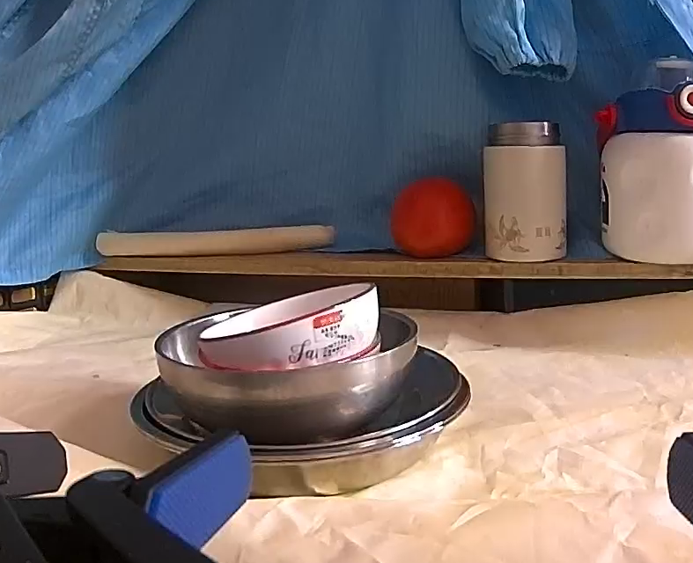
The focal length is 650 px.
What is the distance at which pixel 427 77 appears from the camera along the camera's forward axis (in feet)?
1.75

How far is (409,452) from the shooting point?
277mm

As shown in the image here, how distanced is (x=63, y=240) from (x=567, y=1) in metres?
0.51

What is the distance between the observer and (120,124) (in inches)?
24.22

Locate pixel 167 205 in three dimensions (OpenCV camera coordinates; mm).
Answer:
(-184, -76, 646)

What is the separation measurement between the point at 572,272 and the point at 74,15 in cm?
44.0

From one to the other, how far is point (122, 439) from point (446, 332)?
282 mm

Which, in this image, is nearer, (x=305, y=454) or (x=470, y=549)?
(x=470, y=549)

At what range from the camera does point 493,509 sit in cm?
22.7

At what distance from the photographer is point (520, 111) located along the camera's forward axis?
0.52 m

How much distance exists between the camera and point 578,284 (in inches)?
19.58

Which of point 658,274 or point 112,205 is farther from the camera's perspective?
point 112,205

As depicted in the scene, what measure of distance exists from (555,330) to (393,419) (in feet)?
0.86

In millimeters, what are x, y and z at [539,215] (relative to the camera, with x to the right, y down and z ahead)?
(146, -50, 480)

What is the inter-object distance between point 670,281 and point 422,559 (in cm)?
37.2

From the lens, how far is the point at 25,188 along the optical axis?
21.71 inches

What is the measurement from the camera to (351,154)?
0.60 metres

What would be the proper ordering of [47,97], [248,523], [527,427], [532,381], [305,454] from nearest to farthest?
1. [248,523]
2. [305,454]
3. [527,427]
4. [532,381]
5. [47,97]

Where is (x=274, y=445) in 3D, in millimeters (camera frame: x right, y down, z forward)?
(-30, 66, 257)

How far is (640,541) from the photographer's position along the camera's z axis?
18.1 cm

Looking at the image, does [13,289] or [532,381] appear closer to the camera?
[532,381]

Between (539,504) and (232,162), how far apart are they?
0.49m

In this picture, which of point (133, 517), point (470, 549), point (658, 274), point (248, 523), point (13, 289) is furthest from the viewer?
point (13, 289)
